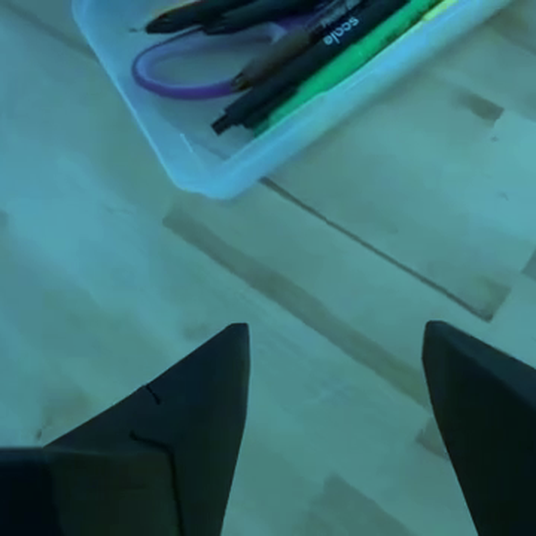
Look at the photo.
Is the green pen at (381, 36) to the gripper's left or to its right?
Right
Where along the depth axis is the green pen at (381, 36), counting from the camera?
Around 22.3 cm
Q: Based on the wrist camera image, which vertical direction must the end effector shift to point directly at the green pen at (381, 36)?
Up
